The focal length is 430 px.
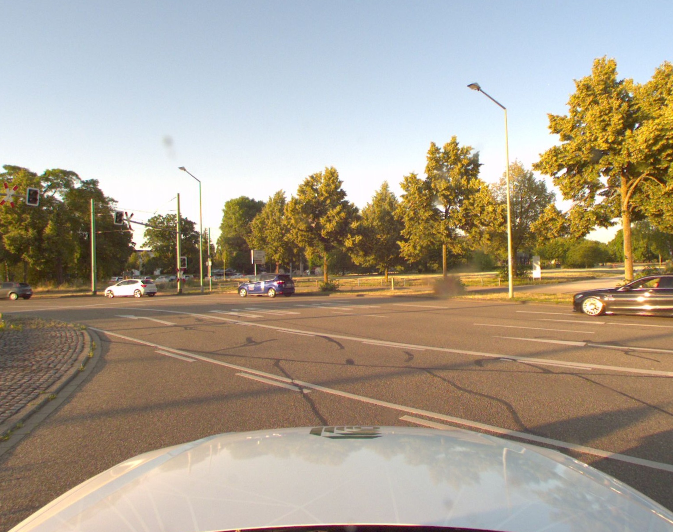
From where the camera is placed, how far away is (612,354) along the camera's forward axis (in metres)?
7.63

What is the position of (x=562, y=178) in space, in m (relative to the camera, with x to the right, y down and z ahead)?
(10.51, -4.03, 19.92)

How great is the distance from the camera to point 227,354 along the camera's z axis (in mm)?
8195

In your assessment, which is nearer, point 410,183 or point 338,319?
point 338,319

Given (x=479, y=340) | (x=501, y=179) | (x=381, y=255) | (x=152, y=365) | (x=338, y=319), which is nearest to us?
(x=152, y=365)

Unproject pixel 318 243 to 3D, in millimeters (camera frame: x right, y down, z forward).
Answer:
(-1427, -1692, 33437)

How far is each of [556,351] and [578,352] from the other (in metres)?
0.36

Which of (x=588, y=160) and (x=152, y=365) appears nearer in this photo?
(x=152, y=365)

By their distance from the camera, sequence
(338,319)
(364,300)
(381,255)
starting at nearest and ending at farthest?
(338,319)
(364,300)
(381,255)

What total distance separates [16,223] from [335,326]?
39167mm

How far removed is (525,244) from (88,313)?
27055 mm

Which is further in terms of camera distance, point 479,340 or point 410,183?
point 410,183

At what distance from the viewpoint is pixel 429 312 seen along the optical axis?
1630 cm

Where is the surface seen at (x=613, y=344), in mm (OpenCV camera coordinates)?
(5667, 1576, 8786)

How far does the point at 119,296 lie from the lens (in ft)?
110

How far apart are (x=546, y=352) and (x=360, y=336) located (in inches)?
160

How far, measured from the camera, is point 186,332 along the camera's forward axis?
11.2 m

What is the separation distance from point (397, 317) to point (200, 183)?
27836mm

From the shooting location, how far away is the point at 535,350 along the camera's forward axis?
8.10 m

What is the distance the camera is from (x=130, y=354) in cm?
813

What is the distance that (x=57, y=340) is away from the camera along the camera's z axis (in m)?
9.68

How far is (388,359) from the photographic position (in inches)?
293

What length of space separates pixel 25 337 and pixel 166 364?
5555 mm
